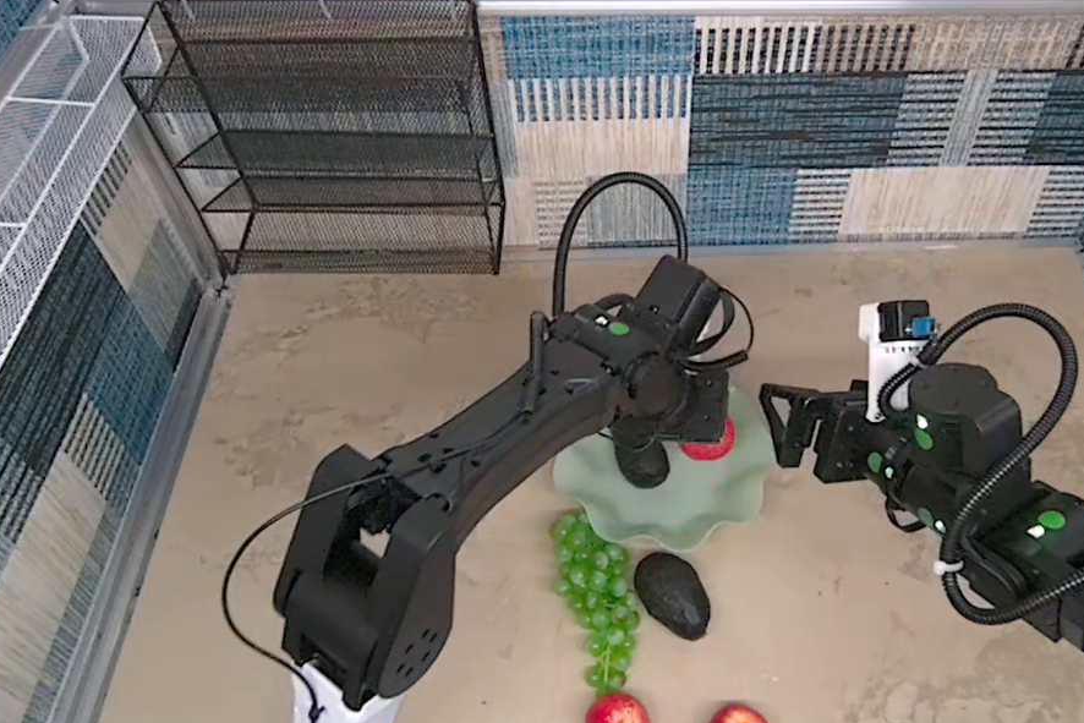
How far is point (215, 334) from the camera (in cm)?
117.7
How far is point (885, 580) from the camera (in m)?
0.940
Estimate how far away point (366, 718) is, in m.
0.553
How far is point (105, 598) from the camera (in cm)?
99.8
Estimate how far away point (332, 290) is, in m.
1.197
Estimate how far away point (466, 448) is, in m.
0.566
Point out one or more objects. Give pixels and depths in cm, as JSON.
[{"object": "dark avocado near bowl", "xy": [669, 586], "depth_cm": 88.5}]
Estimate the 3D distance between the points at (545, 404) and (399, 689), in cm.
19.4
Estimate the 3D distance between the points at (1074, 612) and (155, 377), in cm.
103.0
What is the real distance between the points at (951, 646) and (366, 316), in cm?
77.4
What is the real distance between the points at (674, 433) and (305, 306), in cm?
59.4
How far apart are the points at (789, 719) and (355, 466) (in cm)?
51.8
